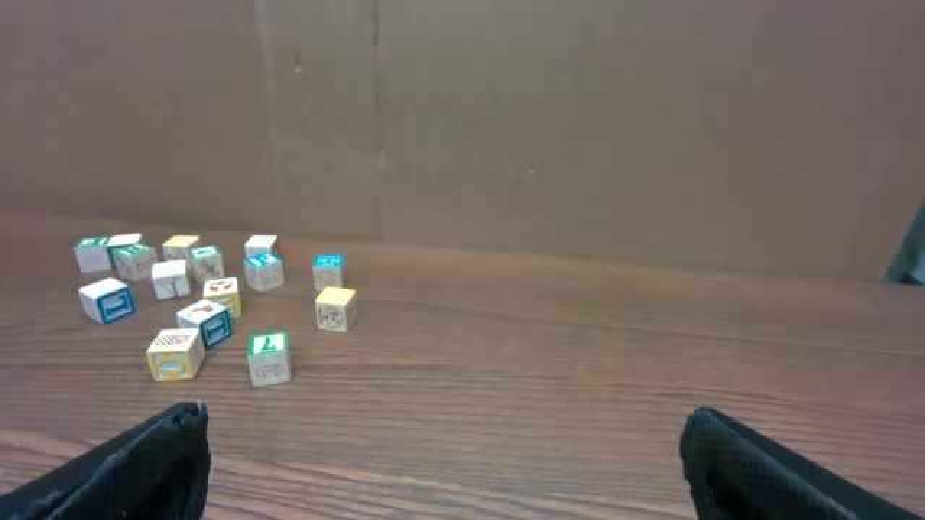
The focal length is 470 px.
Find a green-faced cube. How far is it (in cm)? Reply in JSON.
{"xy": [268, 351], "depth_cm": 36.8}
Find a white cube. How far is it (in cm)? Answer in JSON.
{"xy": [168, 272], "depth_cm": 47.9}
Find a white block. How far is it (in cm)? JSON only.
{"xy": [336, 302], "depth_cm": 44.0}
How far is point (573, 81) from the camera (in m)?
0.538
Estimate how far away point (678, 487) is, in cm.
30.5
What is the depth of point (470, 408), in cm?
36.4
